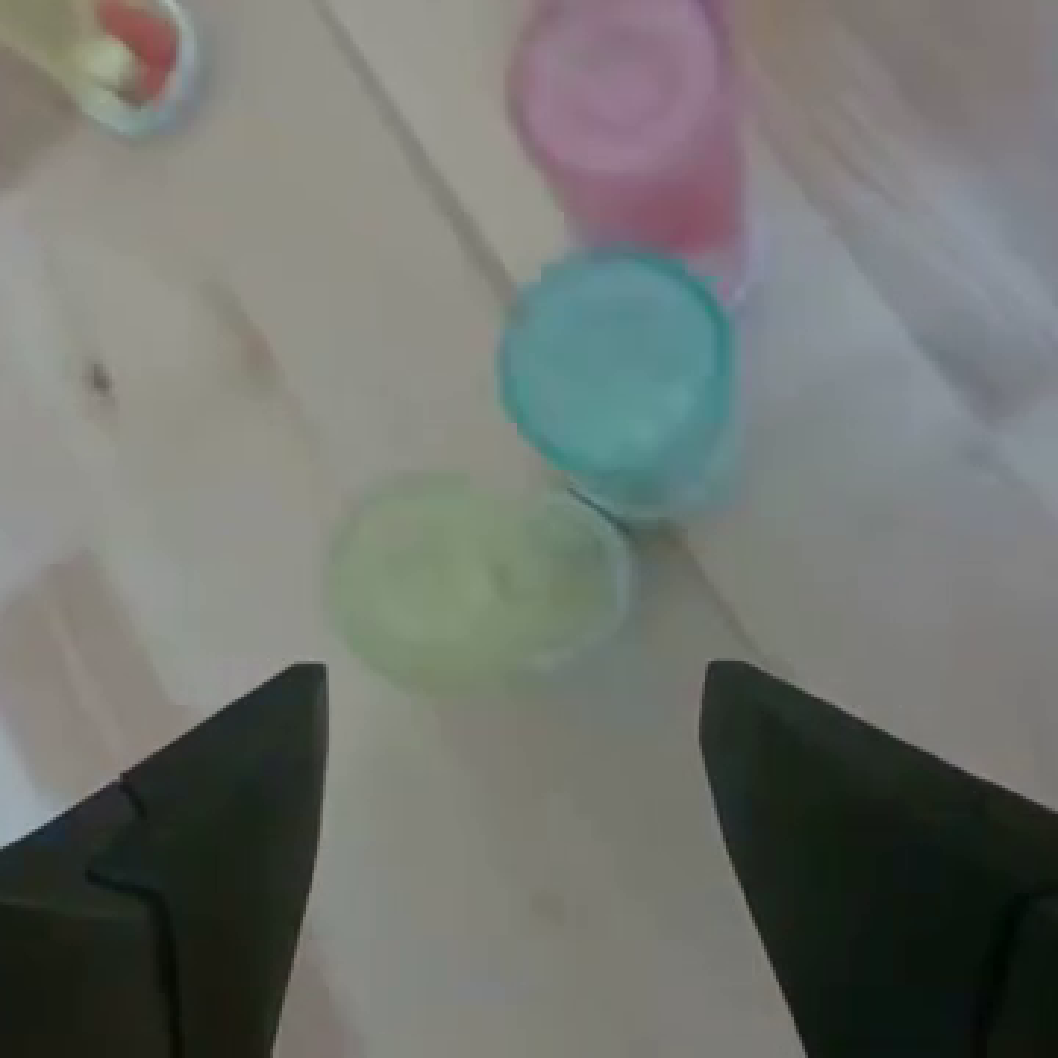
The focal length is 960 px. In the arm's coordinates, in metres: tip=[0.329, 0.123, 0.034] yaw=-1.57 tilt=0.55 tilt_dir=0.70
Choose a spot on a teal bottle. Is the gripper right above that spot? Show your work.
Teal bottle: at (618, 371)
Spot straight below the gripper: (599, 665)
Error right in the picture: about 0.014 m
Error up in the picture: about 0.033 m
Picture right, in the arm's axes = (cos(yaw), sin(yaw)) = (cos(-1.57), sin(-1.57)) = (0.001, -1.000)
Picture up, in the arm's axes = (-sin(yaw), cos(yaw)) = (1.000, 0.001)
Move = error right * picture right + error up * picture up = 0.014 * (0.001, -1.000) + 0.033 * (1.000, 0.001) = (0.033, -0.014) m
New position = tip + move = (0.329, 0.123) + (0.033, -0.014) = (0.362, 0.109) m
Length of the move = sqrt(0.033^2 + (-0.014)^2) = 0.036 m
Lined up (within 0.02 m)? 0.036 >= 0.02, so no
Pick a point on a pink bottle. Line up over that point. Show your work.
Pink bottle: at (627, 119)
Spot straight below the gripper: (599, 665)
Error right in the picture: about 0.015 m
Error up in the picture: about 0.058 m
Picture right, in the arm's axes = (cos(yaw), sin(yaw)) = (cos(-1.57), sin(-1.57)) = (0.001, -1.000)
Picture up, in the arm's axes = (-sin(yaw), cos(yaw)) = (1.000, 0.001)
Move = error right * picture right + error up * picture up = 0.015 * (0.001, -1.000) + 0.058 * (1.000, 0.001) = (0.058, -0.015) m
New position = tip + move = (0.329, 0.123) + (0.058, -0.015) = (0.387, 0.108) m
Length of the move = sqrt(0.058^2 + (-0.015)^2) = 0.060 m
Already lined up (within 0.02 m)? 0.060 >= 0.02, so no
